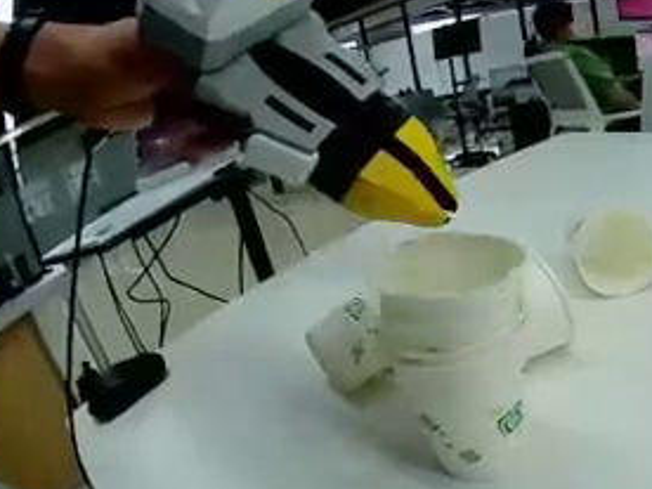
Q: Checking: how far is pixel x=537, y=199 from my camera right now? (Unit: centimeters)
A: Roughly 67.4 centimeters from the viewpoint.
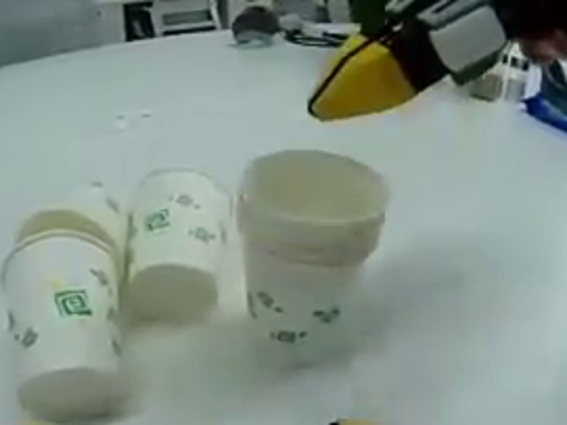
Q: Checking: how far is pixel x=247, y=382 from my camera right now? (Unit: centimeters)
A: Roughly 23.6 centimeters from the viewpoint.
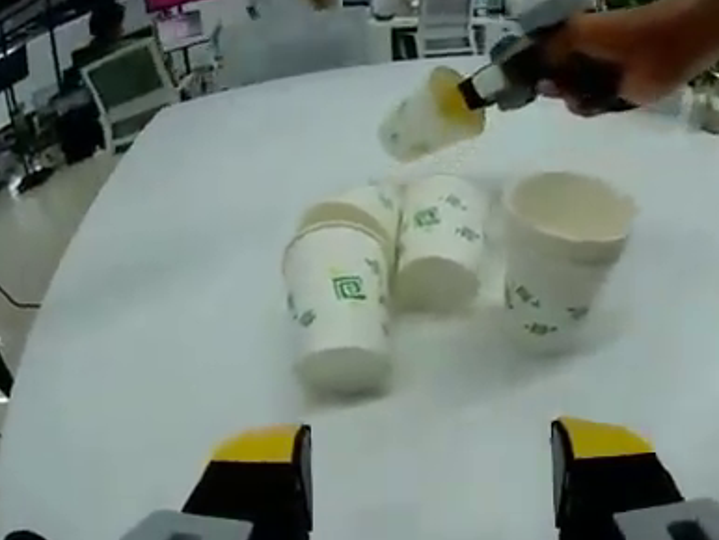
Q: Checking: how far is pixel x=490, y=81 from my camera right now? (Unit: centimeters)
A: Roughly 28.4 centimeters from the viewpoint.
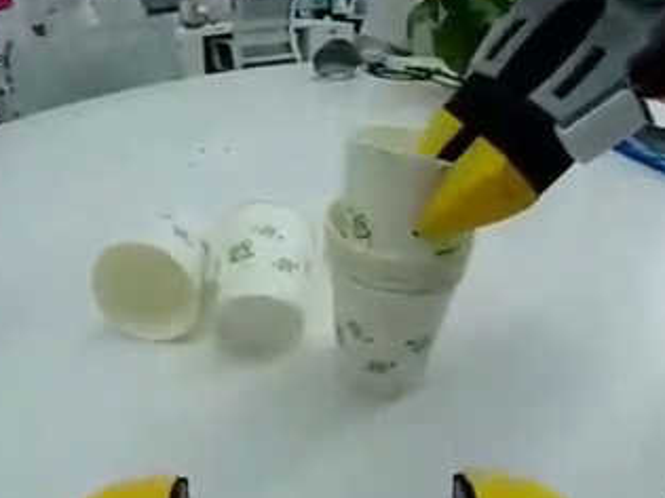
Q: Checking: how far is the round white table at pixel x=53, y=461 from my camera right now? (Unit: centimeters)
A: Roughly 19.3 centimeters from the viewpoint.
